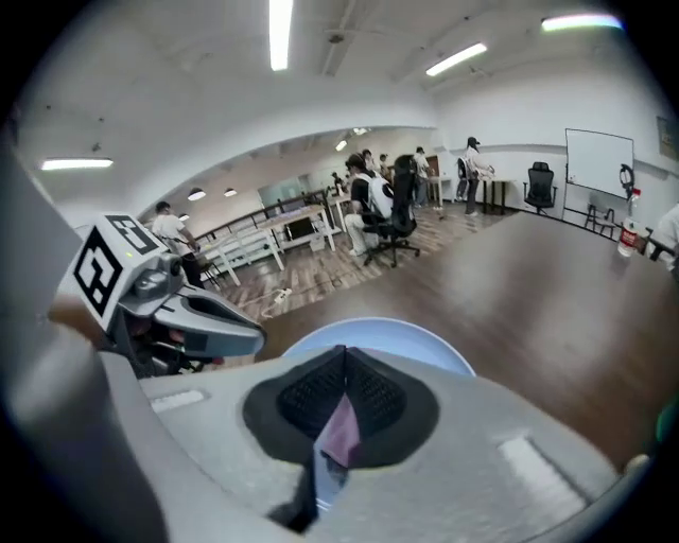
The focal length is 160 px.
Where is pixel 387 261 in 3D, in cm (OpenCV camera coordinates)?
(57.7, -8.4, 202.0)

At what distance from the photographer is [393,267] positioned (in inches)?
73.28

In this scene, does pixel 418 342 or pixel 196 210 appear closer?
pixel 418 342

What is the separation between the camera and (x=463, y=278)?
0.980ft

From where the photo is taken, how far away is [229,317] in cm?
15.0

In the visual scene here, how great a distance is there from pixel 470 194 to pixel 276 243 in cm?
437.3

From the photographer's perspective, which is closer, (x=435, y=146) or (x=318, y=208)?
(x=318, y=208)

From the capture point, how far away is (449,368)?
148mm

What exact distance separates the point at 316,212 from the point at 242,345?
2.362 metres

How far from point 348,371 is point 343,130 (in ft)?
13.451

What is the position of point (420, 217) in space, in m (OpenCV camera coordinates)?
(1.784, -1.148, 3.398)

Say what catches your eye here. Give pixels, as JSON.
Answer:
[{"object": "pink cloth", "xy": [343, 430]}]

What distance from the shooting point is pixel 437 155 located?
3.896 metres

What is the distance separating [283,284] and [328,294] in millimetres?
784

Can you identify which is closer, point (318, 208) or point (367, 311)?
point (367, 311)

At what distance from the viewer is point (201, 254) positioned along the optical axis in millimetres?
2149

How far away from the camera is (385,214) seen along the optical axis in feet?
5.492

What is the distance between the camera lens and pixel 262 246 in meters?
3.508
